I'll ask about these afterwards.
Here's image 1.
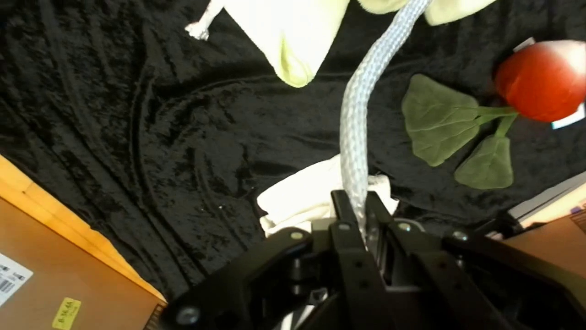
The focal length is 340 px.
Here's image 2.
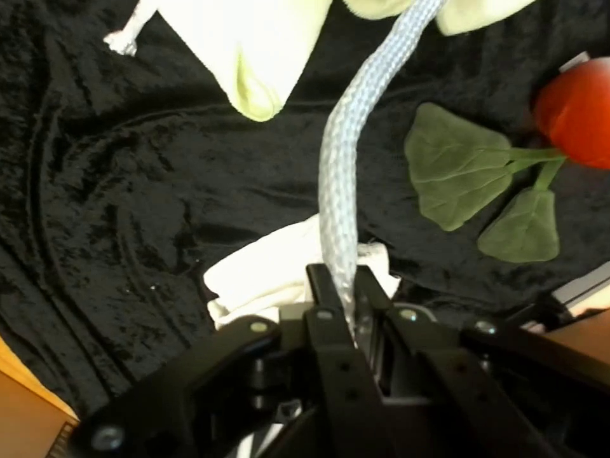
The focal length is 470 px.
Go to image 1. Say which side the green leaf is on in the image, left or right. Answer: Right
